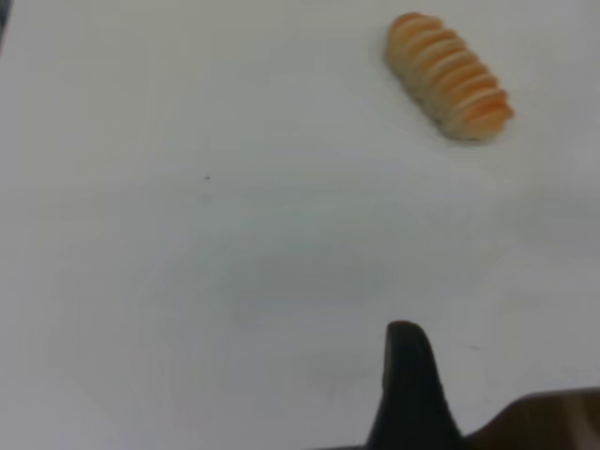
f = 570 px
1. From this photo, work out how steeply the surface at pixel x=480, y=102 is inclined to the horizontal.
19°.
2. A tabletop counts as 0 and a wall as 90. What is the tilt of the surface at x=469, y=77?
3°.
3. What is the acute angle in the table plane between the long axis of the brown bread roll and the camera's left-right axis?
63°.
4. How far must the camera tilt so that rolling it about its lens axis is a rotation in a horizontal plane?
27°.
